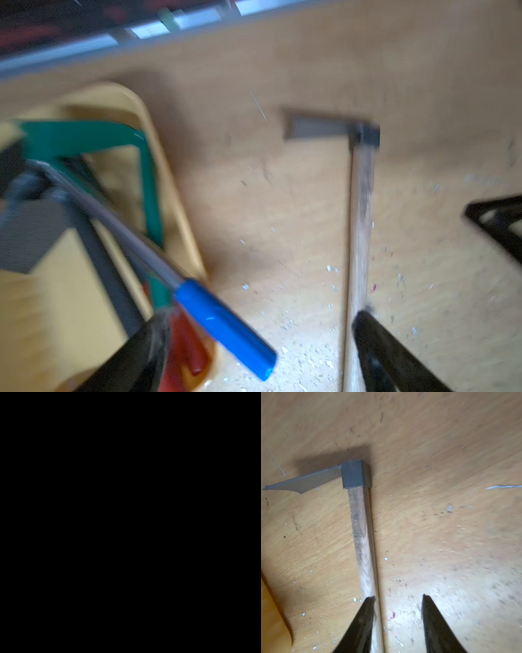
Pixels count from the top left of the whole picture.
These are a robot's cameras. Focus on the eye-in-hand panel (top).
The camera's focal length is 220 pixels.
side shift to align with the storage box at (x=172, y=188) ... 9.4 cm left
the pale wooden handle at (x=360, y=220) horizontal side vs hand ... Right
